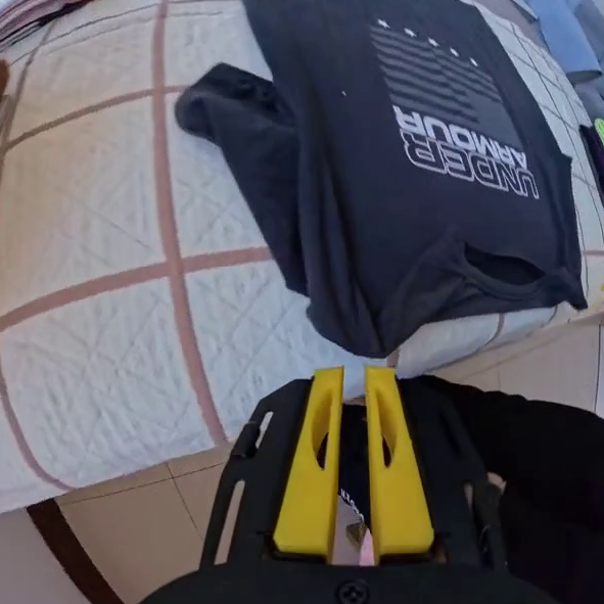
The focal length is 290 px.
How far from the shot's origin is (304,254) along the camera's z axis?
0.919 feet

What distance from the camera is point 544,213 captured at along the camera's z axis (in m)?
0.44

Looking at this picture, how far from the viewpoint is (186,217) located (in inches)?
10.40

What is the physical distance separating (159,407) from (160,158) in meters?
0.25

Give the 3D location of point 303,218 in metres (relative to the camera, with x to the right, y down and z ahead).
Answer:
(0.000, -0.082, 0.281)

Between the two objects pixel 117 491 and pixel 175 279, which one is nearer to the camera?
pixel 175 279

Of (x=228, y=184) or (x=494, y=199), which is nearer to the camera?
(x=228, y=184)

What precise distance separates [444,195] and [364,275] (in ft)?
0.59

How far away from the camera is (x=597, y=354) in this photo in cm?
171.3

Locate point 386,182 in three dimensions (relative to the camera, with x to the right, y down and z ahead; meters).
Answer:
(0.096, -0.147, 0.327)

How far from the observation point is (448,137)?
37.7 cm

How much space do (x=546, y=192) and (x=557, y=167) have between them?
15.5 centimetres

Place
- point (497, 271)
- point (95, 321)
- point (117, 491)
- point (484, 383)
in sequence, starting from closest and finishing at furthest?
1. point (95, 321)
2. point (497, 271)
3. point (117, 491)
4. point (484, 383)

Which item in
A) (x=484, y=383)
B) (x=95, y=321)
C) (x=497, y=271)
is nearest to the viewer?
(x=95, y=321)

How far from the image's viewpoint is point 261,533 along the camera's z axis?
0.175ft

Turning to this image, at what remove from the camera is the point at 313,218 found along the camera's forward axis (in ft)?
0.92

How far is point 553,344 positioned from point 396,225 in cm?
193.2

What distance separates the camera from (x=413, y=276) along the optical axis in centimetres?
31.3

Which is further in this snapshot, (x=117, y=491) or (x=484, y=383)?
(x=484, y=383)

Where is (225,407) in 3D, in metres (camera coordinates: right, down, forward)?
(-0.080, 0.102, 0.271)

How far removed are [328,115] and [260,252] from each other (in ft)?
0.65

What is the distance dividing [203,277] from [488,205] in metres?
0.41

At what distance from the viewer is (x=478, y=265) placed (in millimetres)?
356
